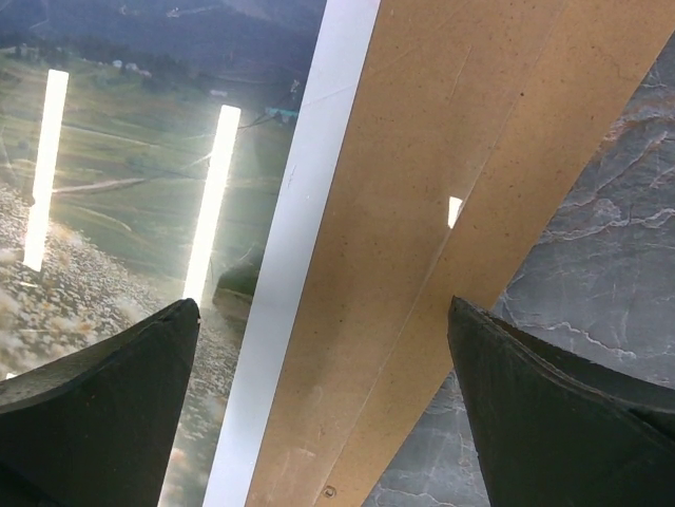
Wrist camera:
Going straight from the surface at <587, 186> to the surface at <464, 233> covers five centimetres.
Going straight from the surface at <84, 101> to the surface at <129, 477> covers twelve centimetres.
Going straight from the surface at <671, 222> to the surface at <205, 342> covers eighteen centimetres.
The distance from the camera to the surface at <464, 233> is fifteen centimetres.
As far as I can tell, the surface at <84, 101> is fifteen centimetres from the camera.
Of the surface at <175, 298> and the surface at <129, 477>, the one sitting further away is the surface at <175, 298>.
In this image, the depth of the surface at <671, 222> is roughly seventeen centimetres.
